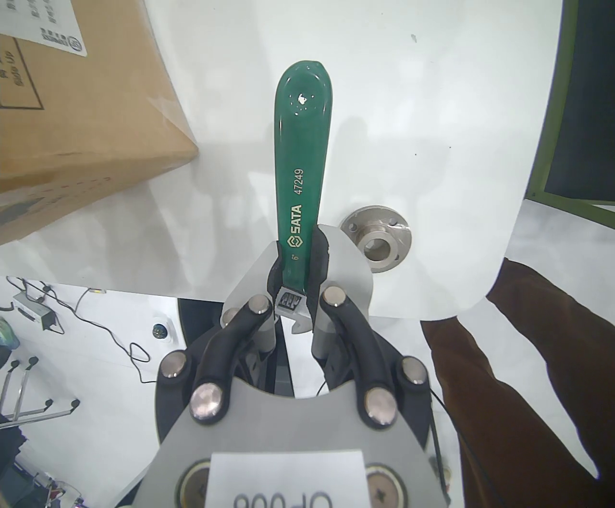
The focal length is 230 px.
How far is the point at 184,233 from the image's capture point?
0.214 m

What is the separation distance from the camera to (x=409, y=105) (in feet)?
0.478

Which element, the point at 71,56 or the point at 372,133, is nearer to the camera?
the point at 71,56

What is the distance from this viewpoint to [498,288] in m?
0.536

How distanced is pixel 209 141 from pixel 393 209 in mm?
150

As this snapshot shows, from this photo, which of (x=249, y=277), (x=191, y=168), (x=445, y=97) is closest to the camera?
(x=249, y=277)

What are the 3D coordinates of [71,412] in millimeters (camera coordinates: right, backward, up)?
(-1828, -1656, -1339)

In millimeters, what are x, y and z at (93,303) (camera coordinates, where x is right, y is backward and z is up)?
(-1079, -1150, -307)

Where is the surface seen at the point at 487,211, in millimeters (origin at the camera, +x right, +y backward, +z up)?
(139, -162, 24)

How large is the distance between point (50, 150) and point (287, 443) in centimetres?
13.6

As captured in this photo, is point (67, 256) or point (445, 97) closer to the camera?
point (445, 97)

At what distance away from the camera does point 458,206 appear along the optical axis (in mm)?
165

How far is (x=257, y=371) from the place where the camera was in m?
0.086

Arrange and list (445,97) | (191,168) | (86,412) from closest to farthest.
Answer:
(445,97) → (191,168) → (86,412)

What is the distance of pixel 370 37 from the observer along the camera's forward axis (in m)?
0.135

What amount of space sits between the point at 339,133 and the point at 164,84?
0.130 metres

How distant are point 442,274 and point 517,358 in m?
1.201

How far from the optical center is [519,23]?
11.7cm

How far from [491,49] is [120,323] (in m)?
1.562

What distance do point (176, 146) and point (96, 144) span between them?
0.057 meters

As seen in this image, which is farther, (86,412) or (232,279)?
(86,412)

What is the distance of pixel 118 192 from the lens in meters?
0.207

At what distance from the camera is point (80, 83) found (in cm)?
10.0
